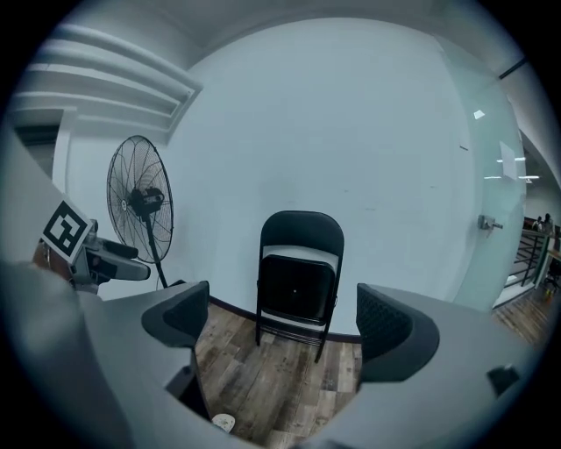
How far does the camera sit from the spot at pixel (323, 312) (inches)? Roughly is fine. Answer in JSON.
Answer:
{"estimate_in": 26}
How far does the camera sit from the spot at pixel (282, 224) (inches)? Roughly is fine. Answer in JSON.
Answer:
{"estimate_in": 28}
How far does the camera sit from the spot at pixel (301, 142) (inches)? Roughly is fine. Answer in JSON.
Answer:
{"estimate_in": 24}
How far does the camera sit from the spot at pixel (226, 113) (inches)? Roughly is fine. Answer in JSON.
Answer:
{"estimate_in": 28}
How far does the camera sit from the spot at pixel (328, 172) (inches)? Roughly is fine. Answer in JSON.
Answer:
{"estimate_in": 24}
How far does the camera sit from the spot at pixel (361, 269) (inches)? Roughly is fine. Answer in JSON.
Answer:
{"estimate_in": 25}
